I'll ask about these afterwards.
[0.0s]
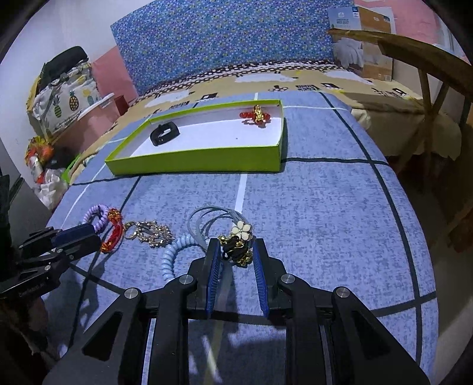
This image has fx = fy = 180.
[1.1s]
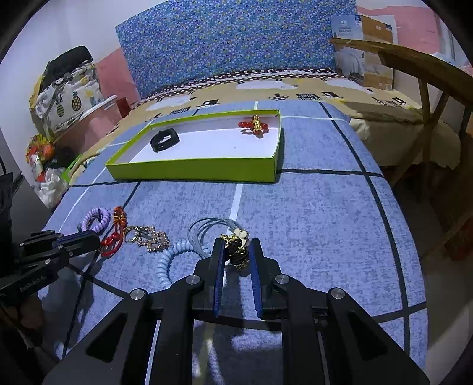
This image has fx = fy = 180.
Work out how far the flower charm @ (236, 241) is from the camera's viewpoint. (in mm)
Maybe 132 mm.

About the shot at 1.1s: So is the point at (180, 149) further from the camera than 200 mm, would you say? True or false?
true

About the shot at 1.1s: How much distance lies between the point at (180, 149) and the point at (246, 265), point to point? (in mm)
Just about 234 mm.

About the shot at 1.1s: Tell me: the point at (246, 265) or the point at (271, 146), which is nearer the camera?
Looks like the point at (246, 265).

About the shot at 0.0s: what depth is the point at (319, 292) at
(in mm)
The point at (319, 292) sits about 70 mm away.

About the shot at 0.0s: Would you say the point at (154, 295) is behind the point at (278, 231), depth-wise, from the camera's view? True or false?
false

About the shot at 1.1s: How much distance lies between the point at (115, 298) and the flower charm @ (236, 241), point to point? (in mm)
~131 mm

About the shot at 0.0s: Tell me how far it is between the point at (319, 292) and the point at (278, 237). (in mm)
roughly 72 mm

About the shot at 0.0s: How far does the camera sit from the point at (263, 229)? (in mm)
149 mm from the camera.

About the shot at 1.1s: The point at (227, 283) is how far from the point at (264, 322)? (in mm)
Around 42 mm.

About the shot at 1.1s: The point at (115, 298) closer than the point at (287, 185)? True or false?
true

